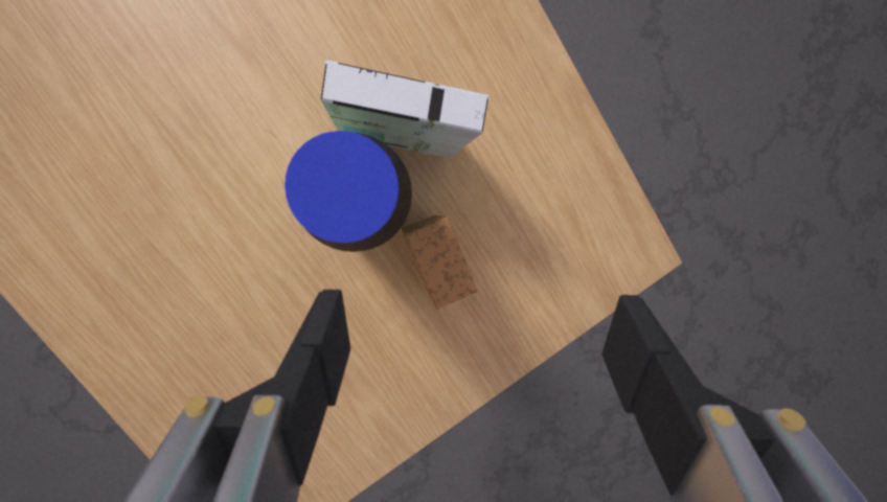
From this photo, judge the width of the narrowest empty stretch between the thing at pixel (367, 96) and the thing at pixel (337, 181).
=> about 0.01 meters
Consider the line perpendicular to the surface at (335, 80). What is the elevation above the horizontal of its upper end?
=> about 90°
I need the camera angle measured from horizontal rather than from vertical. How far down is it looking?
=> about 80°
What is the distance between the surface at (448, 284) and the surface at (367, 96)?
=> about 0.09 meters
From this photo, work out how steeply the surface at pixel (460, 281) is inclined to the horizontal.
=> about 0°
